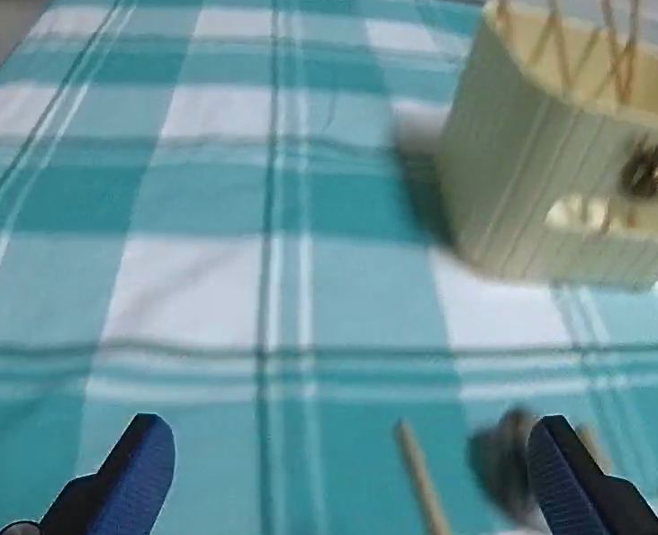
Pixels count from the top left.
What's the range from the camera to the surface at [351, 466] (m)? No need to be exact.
0.23 meters

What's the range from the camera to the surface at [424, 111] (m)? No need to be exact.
0.44 meters

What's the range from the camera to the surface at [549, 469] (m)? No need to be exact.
0.10 meters

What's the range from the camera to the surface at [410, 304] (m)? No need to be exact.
0.30 meters

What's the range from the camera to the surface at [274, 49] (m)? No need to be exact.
0.48 meters

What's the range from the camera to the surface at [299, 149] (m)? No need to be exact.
0.38 meters

